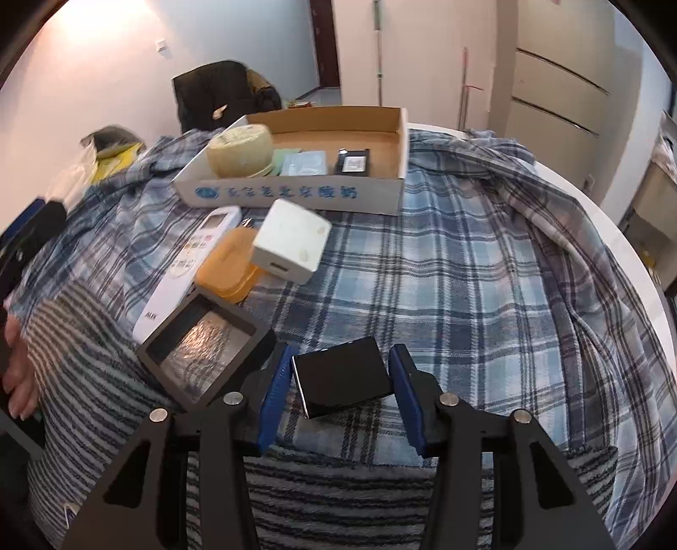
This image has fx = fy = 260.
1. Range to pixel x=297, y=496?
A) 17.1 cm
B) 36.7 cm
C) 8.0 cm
C
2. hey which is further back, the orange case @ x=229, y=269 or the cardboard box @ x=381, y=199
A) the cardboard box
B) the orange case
A
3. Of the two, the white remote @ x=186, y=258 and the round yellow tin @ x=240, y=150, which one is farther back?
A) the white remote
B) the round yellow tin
B
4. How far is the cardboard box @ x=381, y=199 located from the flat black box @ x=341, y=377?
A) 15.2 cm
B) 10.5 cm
A
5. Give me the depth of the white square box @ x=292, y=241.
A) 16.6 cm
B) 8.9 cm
A
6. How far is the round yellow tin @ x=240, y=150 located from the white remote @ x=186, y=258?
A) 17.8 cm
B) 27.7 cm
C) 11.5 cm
C
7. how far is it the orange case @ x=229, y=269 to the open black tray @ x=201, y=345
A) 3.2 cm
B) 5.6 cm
B
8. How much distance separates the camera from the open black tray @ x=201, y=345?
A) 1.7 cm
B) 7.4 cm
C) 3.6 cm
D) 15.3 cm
D
